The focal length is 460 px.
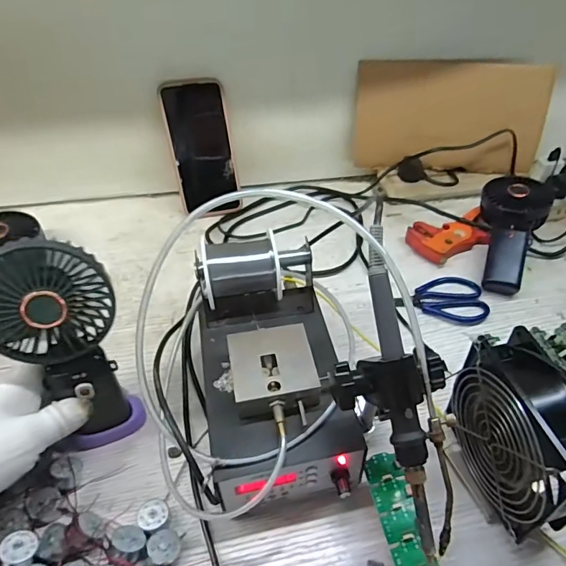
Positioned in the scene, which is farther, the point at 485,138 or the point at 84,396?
the point at 485,138

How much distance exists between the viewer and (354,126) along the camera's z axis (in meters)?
0.659

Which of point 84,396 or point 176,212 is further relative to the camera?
point 176,212

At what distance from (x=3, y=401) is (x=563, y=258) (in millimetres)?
633

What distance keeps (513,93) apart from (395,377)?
0.525m

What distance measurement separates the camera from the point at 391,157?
680 millimetres

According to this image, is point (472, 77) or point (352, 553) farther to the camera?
point (472, 77)

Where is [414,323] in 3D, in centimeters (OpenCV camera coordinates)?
(8.2, 2.5, 27.9)

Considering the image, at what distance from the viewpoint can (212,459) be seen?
1.042 ft

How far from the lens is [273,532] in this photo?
356mm

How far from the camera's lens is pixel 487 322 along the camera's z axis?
20.17 inches

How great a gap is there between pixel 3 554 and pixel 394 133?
0.629 m

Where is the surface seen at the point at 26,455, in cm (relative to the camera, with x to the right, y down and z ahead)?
(-17.8, 12.1, 33.5)

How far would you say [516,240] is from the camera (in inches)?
21.11

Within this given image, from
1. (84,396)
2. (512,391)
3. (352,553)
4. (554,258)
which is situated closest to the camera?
(512,391)

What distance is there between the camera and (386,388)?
0.896 feet

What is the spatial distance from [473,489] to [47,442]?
1.092 feet

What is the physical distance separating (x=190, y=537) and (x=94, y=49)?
0.584m

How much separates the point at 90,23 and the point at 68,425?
0.492 meters

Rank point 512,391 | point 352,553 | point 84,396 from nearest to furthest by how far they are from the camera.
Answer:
point 512,391 → point 352,553 → point 84,396

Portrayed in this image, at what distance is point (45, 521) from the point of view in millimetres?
365

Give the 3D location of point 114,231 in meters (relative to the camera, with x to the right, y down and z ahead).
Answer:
(-0.219, -0.066, 0.637)

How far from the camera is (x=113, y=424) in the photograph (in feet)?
1.353
